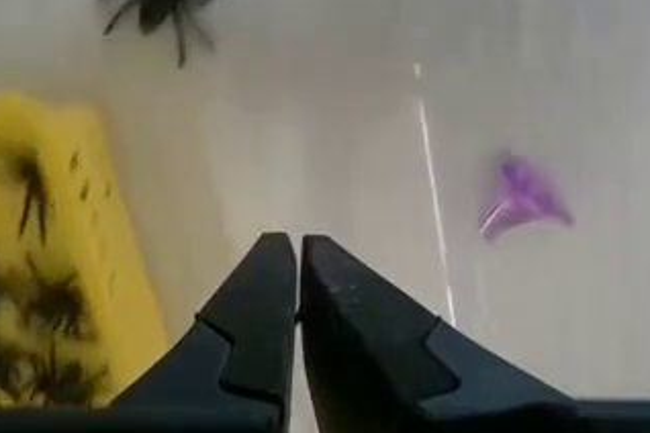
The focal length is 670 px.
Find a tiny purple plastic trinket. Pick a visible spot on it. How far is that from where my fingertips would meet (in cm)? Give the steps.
Where the fingertips would meet: pixel (309, 272), depth ≈ 10.9 cm
Tiny purple plastic trinket: pixel (516, 195), depth ≈ 17.7 cm
Forward = object depth - fingertip depth = 17.7 - 10.9 = 6.8 cm
Right of the fingertips ≈ 6.2 cm
Down from the fingertips ≈ -0.9 cm
Distance = √(forward² + right² + down²) = √(6.8² + 6.2² + (-0.9)²) = 9.2 cm
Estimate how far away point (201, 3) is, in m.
0.168
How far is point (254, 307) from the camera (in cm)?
7.8
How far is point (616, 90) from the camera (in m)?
0.166
